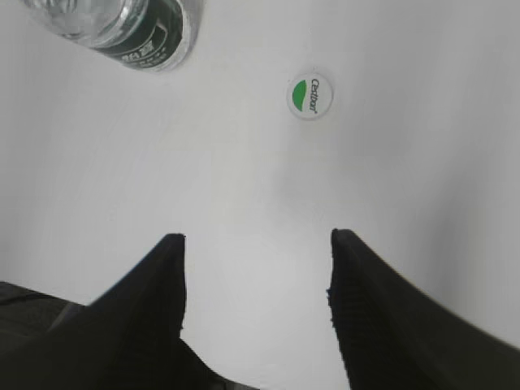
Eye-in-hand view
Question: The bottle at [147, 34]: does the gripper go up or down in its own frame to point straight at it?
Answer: up

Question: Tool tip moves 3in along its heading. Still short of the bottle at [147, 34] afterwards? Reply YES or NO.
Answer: YES

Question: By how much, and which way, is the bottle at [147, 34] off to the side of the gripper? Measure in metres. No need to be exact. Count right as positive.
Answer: -0.06

